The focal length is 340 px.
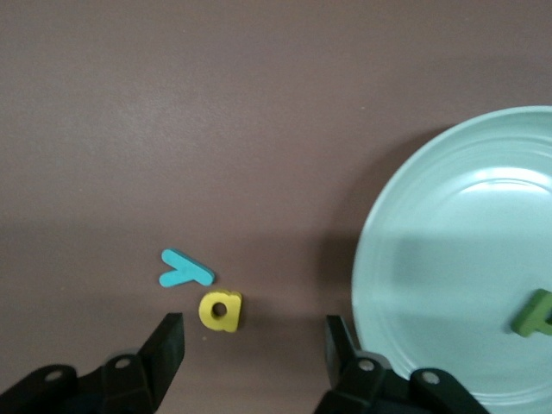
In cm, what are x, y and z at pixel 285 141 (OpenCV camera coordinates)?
(0.4, -4.1, 20.6)

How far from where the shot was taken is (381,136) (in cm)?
20.5

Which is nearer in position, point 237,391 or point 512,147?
point 512,147

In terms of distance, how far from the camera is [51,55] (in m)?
0.205

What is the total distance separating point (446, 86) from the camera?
0.203 meters

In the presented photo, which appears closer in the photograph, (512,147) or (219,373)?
(512,147)

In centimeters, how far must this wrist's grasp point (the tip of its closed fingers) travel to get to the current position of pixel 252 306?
5.0

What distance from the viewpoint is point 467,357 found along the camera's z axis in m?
0.209

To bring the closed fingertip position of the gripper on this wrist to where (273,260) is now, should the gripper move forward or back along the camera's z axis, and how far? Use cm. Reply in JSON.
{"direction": "forward", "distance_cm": 4.7}

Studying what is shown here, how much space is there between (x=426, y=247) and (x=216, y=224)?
0.427 feet

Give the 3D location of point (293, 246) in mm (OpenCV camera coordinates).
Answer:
(10, 24, 210)

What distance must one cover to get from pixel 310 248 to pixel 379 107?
0.319 feet

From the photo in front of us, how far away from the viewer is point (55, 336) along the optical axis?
216mm

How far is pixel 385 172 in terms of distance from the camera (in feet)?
0.677

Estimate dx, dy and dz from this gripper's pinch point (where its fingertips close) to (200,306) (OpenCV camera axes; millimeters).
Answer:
(-37, 1, 43)

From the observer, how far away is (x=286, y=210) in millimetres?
209

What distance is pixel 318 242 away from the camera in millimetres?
210

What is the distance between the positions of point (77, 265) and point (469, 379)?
260 mm

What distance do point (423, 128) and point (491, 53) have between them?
6.1 cm

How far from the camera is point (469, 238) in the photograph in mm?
204

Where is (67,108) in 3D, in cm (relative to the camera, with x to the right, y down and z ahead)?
(-13.1, -6.3, 20.6)

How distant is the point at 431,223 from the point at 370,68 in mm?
102

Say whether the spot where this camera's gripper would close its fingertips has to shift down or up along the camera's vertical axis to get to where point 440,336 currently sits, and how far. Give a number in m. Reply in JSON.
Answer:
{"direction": "down", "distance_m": 0.021}

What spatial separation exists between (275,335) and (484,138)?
173 mm
